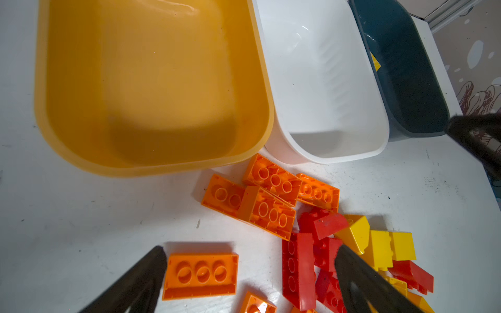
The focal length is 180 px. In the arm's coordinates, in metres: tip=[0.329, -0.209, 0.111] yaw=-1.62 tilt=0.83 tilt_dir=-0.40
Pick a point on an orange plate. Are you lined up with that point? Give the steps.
Orange plate: pixel (200, 275)
Going straight down, the gripper lands at: (213, 233)
Gap right in the picture ≈ -0.011 m
Gap up in the picture ≈ -0.034 m
Picture right, in the arm's axes = (cos(yaw), sin(yaw)) = (cos(-1.62), sin(-1.62)) = (-0.049, -0.999)
Picture up, in the arm's axes = (-sin(yaw), cos(yaw)) = (0.999, -0.049)
Move = gap right · picture right + gap up · picture up = -0.011 · (-0.049, -0.999) + (-0.034) · (0.999, -0.049) = (-0.033, 0.013) m
Target = tip + move = (0.329, -0.209) + (-0.033, 0.013) = (0.296, -0.196) m
Length of the move = √((-0.033)² + 0.013²) = 0.035 m
Lined up (within 0.02 m)? 0.035 ≥ 0.02, so no
